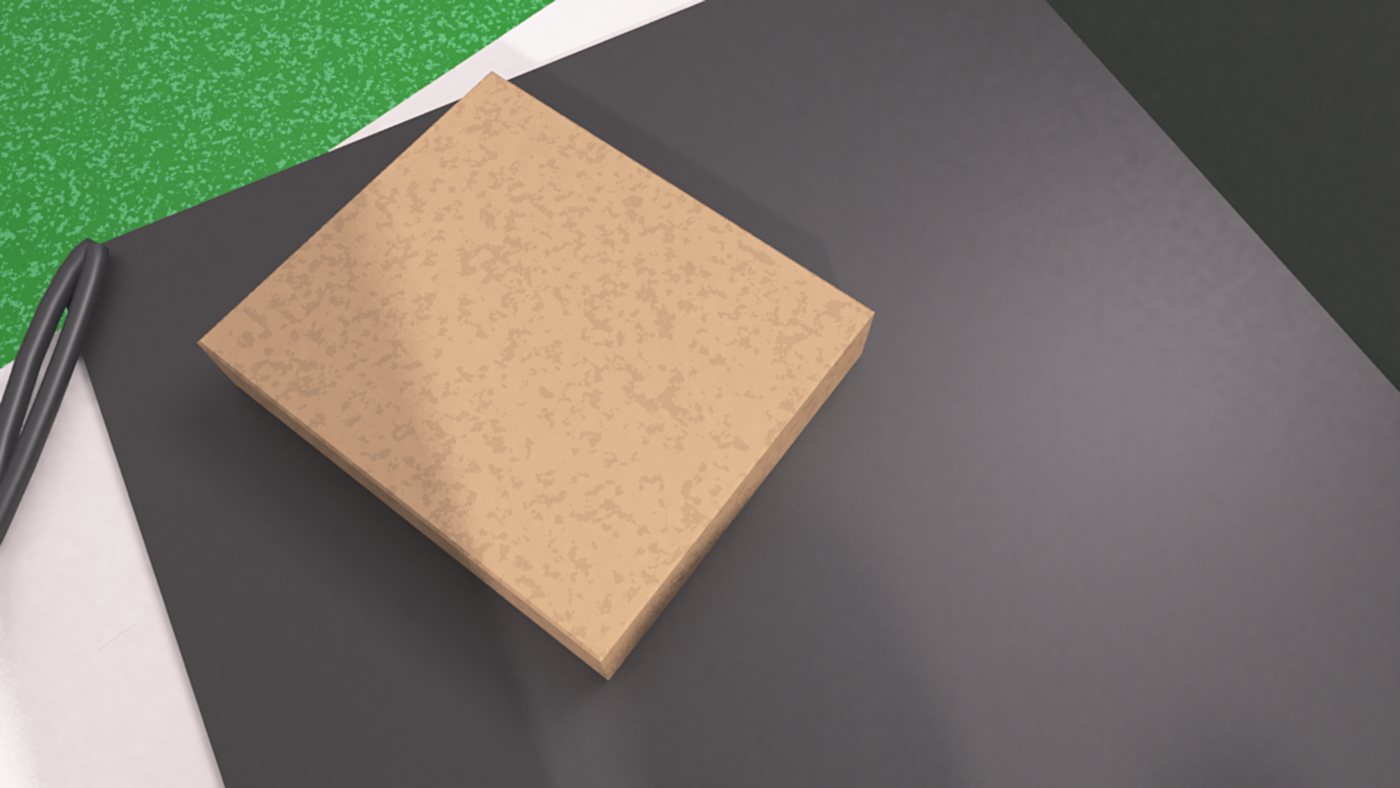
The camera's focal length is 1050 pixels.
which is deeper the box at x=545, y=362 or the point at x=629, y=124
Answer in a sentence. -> As for the box at x=545, y=362 and the point at x=629, y=124, the farther away is the point at x=629, y=124.
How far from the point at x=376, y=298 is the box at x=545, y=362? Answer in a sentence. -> Taking depth into account, the box at x=545, y=362 and the point at x=376, y=298 are 49 mm apart.
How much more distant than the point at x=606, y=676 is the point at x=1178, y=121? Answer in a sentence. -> Relative to the camera, the point at x=1178, y=121 is deeper than the point at x=606, y=676 by 400 mm.
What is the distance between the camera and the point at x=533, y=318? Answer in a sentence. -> The camera is separated from the point at x=533, y=318 by 273 mm.
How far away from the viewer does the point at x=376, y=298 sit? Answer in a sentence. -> The depth of the point at x=376, y=298 is 276 mm.
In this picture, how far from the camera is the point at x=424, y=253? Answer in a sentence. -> The z-distance from the camera to the point at x=424, y=253 is 282 mm.
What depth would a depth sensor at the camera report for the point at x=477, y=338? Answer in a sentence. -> Looking through the camera, the point at x=477, y=338 is about 271 mm away.
